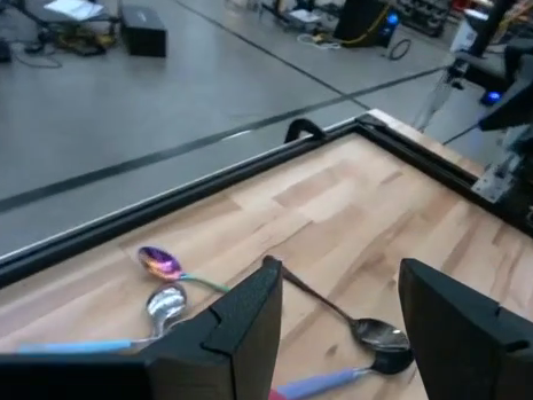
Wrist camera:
claw alignment to the blue handle @ <308, 387> (cm) = 1.0 to the left / 23.0 down
forward distance from the gripper tips along the gripper's pointing direction to the blue handle @ <308, 387> (cm) = 18.2
